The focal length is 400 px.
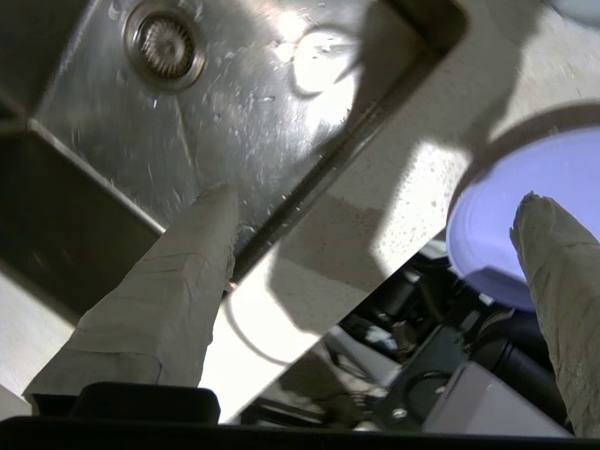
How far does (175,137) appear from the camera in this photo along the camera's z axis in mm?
622

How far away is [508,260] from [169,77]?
0.507 metres

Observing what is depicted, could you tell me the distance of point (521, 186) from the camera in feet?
1.013

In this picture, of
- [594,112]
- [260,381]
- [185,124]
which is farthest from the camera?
[185,124]

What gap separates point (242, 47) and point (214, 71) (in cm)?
5.3

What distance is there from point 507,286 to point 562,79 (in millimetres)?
182

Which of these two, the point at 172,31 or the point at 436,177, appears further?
the point at 172,31

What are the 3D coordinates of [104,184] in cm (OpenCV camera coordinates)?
(-30.5, -6.5, 66.7)

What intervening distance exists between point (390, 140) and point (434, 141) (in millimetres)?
36

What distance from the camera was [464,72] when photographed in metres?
0.300

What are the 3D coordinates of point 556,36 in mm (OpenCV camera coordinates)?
(186, -137, 275)

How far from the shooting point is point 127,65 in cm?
60.1

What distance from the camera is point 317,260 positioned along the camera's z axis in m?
0.380

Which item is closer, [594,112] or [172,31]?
[594,112]

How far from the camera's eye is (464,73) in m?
0.300

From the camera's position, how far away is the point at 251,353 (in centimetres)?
43.3

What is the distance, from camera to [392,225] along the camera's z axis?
0.353 metres

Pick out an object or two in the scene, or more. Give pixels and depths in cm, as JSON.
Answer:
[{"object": "sink", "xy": [220, 125], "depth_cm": 60.0}, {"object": "white speckled counter", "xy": [501, 81], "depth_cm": 29.5}]
